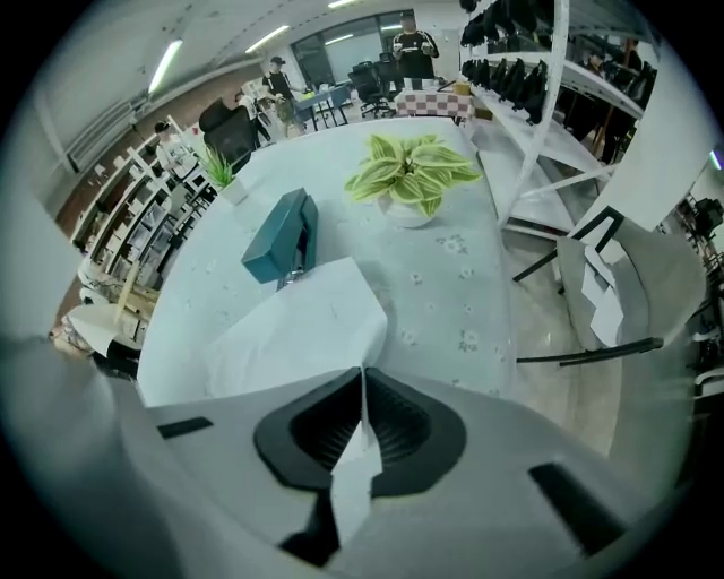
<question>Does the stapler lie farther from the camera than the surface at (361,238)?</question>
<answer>No.</answer>
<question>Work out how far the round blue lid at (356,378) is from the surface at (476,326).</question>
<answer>This photo doesn't show any round blue lid.</answer>
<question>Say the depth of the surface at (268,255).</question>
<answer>0.111 m.</answer>
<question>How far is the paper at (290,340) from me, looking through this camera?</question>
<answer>0.143 m.</answer>
